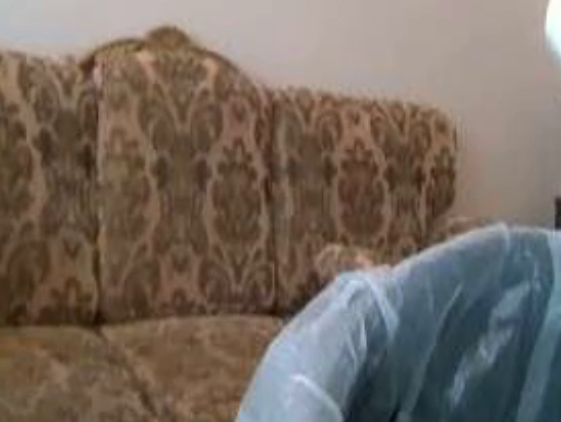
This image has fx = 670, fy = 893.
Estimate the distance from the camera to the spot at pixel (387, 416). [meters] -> 0.26
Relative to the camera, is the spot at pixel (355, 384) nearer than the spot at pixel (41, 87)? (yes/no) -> Yes
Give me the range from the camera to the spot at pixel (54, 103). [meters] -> 1.68
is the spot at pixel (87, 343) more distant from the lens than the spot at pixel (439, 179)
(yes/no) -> No
